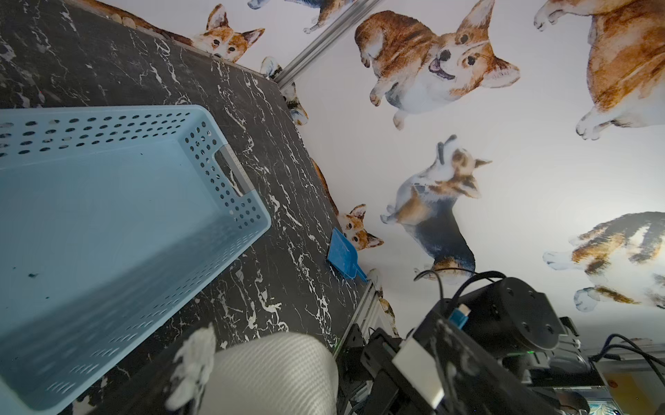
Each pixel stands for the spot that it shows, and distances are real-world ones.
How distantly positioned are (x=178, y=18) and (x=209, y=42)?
82mm

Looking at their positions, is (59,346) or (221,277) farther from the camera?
(221,277)

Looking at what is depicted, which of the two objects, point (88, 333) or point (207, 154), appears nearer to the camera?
point (88, 333)

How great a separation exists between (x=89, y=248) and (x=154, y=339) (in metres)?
0.122

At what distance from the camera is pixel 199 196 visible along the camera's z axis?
1.297 ft

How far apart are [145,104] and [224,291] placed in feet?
1.018

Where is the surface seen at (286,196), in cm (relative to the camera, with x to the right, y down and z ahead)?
(-10.0, -1.6, 59.5)

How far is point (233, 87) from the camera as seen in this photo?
0.579 metres

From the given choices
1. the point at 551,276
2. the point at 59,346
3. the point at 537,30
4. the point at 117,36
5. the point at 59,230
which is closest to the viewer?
the point at 59,346

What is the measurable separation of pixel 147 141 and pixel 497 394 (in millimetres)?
439

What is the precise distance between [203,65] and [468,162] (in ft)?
2.278

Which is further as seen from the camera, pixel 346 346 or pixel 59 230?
pixel 346 346

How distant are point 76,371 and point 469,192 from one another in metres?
0.773

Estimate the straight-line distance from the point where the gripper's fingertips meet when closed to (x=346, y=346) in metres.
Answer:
0.551

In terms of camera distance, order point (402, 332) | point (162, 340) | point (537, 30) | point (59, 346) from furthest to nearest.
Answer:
1. point (402, 332)
2. point (537, 30)
3. point (162, 340)
4. point (59, 346)

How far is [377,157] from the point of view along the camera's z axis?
732mm

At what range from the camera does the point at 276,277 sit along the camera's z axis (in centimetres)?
47.0

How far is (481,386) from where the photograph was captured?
0.229 feet

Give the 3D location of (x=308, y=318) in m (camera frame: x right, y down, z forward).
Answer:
(-0.036, 0.233, 0.499)

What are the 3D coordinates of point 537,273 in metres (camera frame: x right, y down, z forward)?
(0.555, 0.174, 0.606)

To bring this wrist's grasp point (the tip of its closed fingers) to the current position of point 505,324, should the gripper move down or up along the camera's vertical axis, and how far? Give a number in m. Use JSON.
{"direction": "down", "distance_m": 0.054}

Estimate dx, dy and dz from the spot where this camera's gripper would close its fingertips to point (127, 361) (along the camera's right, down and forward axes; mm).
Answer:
(-216, 112, 159)

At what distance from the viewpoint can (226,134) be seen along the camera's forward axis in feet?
1.645

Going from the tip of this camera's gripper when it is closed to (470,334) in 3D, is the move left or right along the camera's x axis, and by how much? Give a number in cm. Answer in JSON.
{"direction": "right", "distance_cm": 14.9}

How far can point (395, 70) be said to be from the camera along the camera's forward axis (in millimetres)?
662

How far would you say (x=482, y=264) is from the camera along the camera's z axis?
661mm

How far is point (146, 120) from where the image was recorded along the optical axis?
0.993 ft
